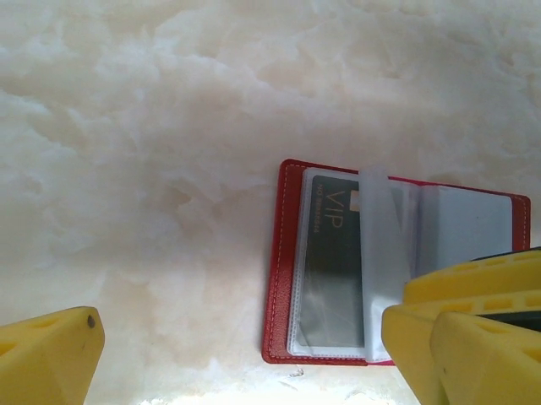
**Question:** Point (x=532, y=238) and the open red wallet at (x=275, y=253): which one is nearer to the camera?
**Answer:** The open red wallet at (x=275, y=253)

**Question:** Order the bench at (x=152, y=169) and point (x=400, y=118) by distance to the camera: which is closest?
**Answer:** The bench at (x=152, y=169)

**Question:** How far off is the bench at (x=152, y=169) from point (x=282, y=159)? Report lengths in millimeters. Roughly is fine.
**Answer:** About 68 millimeters

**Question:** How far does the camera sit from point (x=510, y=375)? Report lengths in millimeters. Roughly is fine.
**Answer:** About 67 millimeters

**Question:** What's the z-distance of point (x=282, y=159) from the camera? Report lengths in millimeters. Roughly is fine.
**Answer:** About 181 millimeters

